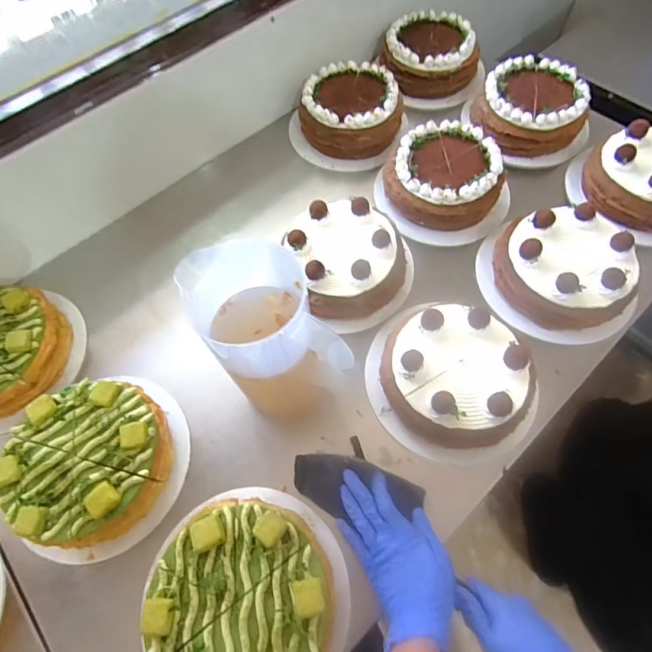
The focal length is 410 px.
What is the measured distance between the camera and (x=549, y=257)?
0.543 m

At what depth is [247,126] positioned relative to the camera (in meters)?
0.758

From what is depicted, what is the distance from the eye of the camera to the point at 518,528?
1.094m

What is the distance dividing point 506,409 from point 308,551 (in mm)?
253

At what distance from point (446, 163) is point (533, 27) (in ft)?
2.981

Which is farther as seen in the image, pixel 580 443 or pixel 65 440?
pixel 580 443

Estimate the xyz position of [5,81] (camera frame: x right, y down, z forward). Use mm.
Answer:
(-391, -298, 498)

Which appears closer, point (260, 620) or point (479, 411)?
point (260, 620)

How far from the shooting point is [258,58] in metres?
0.663

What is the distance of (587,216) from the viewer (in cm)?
54.9

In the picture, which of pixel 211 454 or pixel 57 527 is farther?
pixel 211 454

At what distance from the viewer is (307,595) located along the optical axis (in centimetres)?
37.4

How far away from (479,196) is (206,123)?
0.481 meters

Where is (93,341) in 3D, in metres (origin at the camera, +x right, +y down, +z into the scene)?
(-0.334, 0.022, 0.586)

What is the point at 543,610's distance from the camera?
3.375ft

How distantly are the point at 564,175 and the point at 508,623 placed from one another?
647 millimetres

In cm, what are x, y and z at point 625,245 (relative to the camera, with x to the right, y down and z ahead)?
(38.4, -10.4, 52.2)

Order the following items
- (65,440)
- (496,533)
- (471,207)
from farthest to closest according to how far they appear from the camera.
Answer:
(496,533), (471,207), (65,440)

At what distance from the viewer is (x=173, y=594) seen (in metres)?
0.383

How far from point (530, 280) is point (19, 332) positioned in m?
0.655

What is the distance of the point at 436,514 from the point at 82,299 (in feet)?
1.879

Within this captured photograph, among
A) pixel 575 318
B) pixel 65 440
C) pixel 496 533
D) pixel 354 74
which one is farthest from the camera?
pixel 496 533

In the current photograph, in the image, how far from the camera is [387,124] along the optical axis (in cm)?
66.6
